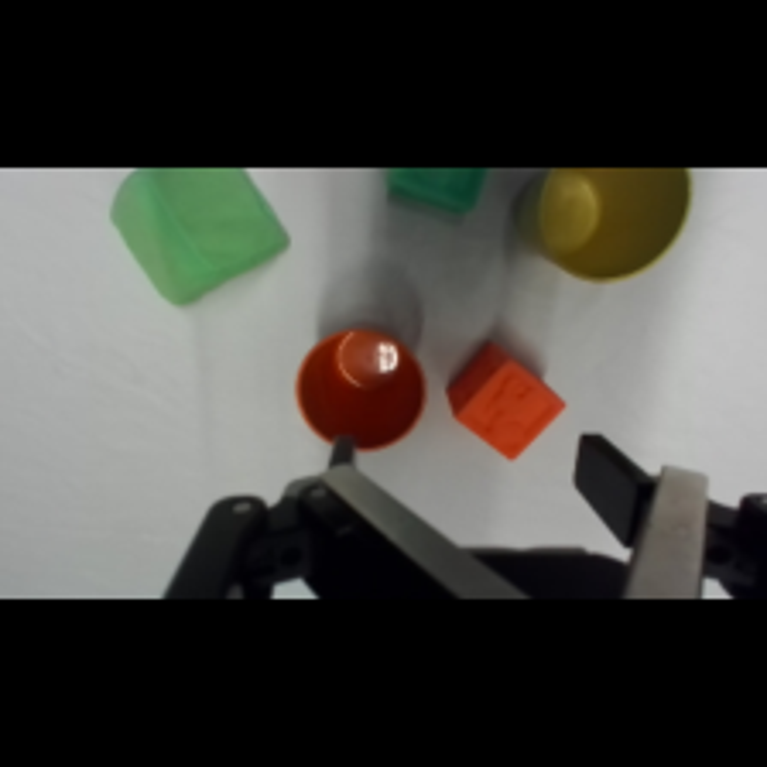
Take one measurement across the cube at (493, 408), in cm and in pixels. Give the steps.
True size ≈ 5.7 cm
Edges: (474, 431), (528, 369)
Apparent size = √((528 - 474)² + (431 - 369)²) = 82 px
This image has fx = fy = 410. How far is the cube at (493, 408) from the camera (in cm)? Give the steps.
Distance = focal length · true size / apparent size = 410 · 5.7 / 82 = 28.5 cm
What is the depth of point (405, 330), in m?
0.323
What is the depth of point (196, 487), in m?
0.371
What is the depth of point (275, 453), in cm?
35.8
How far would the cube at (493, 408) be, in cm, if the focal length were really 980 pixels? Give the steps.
Distance = focal length · true size / apparent size = 980 · 5.7 / 82 = 68.1 cm
